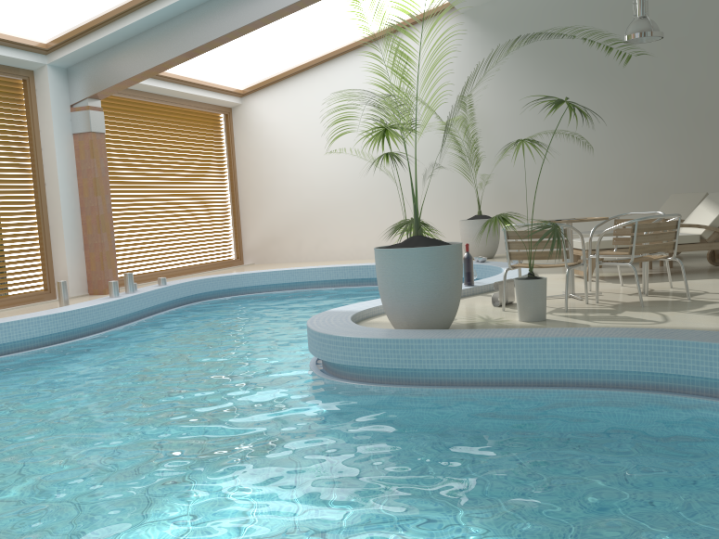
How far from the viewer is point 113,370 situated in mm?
6788

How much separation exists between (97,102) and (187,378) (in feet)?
20.4

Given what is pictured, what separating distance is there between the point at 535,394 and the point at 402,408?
84 cm

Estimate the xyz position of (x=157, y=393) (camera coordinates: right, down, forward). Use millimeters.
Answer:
(-1425, 876, 5762)

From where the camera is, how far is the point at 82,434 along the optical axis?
4758mm

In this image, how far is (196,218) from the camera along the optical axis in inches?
586

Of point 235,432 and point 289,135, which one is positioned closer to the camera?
point 235,432

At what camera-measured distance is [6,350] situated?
316 inches

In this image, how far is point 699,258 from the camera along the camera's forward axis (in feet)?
35.8

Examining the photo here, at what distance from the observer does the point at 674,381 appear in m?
4.88

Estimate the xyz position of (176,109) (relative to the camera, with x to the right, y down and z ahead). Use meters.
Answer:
(-3.18, -2.78, 14.38)

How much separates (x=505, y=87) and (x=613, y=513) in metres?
11.7

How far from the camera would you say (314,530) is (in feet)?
10.2

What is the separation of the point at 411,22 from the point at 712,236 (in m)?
7.24

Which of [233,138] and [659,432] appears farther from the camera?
[233,138]

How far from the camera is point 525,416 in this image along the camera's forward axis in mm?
4560

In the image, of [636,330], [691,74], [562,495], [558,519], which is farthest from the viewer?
[691,74]

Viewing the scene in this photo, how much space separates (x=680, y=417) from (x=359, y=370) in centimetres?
221

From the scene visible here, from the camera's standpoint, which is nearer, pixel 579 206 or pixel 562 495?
pixel 562 495

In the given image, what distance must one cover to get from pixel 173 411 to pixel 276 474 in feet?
5.27

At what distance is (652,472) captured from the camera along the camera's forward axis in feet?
11.5

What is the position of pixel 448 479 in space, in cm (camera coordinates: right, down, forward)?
(39, 92, 359)

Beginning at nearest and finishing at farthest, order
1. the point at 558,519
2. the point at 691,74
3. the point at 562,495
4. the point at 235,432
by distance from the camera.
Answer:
the point at 558,519 < the point at 562,495 < the point at 235,432 < the point at 691,74
